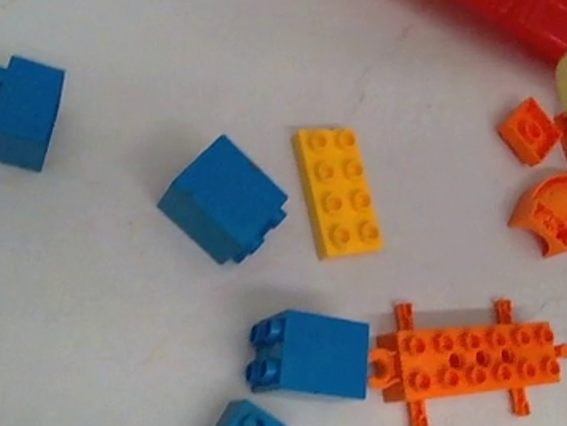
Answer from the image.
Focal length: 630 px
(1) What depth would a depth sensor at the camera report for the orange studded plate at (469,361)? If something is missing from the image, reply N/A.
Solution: 11.4 inches
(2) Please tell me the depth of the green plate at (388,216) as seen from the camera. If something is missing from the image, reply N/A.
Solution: N/A
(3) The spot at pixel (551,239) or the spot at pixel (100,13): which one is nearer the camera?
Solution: the spot at pixel (100,13)
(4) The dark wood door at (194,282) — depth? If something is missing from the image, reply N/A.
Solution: N/A
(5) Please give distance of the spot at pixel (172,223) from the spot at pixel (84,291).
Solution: 1.8 inches
